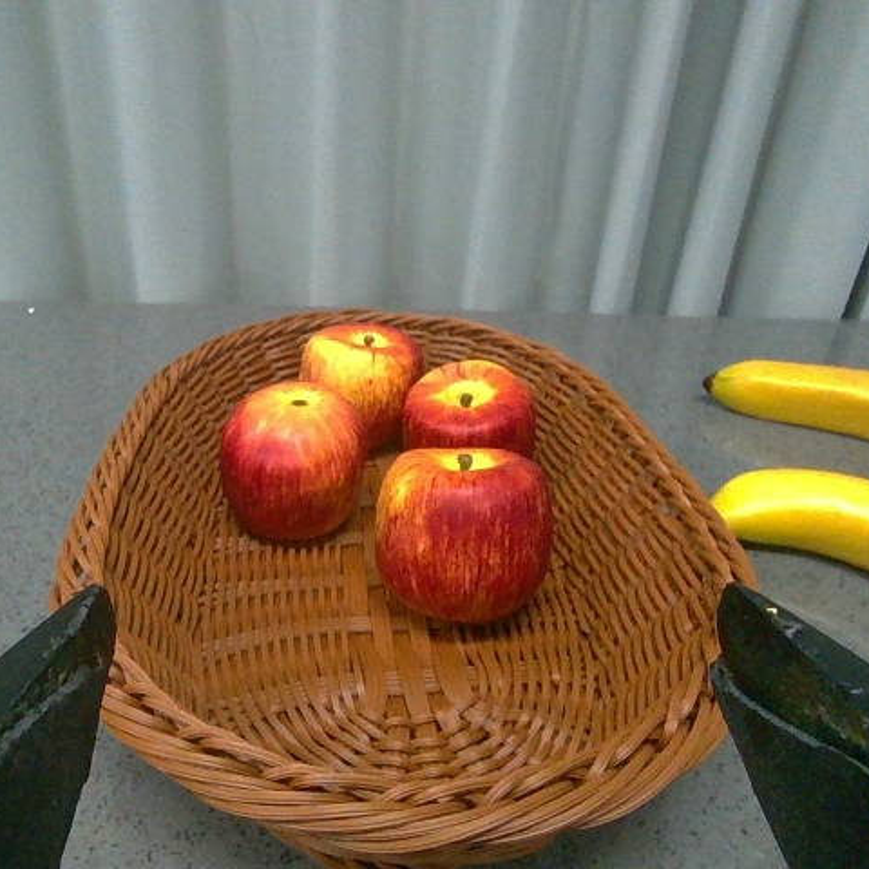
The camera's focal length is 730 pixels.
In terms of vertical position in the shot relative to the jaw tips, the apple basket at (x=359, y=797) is further down.
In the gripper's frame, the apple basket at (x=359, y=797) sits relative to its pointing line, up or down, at 8.5 cm down.
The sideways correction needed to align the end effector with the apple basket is 0.4 cm to the left.
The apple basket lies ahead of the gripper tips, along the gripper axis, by 2.7 cm.
